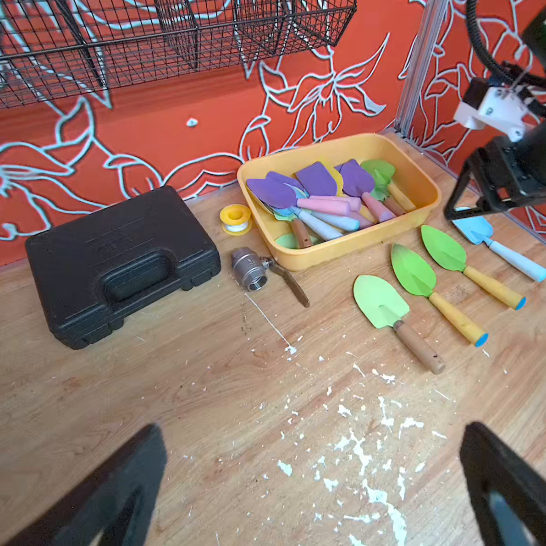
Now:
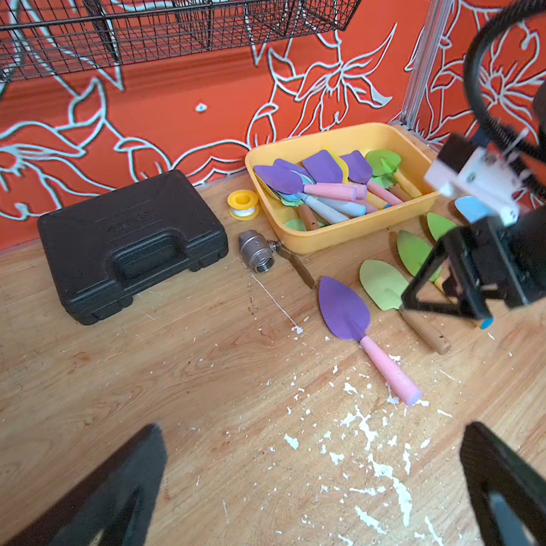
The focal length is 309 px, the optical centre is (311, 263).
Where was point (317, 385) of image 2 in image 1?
[311, 407]
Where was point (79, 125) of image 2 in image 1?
[67, 144]
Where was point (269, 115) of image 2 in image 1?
[261, 127]
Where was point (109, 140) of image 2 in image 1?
[98, 157]
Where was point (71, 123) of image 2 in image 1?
[58, 142]
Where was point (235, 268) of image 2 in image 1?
[227, 286]
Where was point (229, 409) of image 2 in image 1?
[222, 435]
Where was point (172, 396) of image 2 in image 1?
[164, 422]
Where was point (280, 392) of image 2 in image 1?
[273, 416]
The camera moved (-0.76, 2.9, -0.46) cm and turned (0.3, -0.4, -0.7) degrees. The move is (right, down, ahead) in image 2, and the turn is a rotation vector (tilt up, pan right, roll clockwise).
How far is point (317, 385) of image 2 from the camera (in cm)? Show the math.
Same point in image 1: (311, 407)
Lens distortion: small, but non-square pixels can throw off triangulation
Depth ≈ 41.7 cm
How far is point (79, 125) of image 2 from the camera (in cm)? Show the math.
Same point in image 1: (67, 144)
Lens distortion: small, but non-square pixels can throw off triangulation
Depth ≈ 48.6 cm
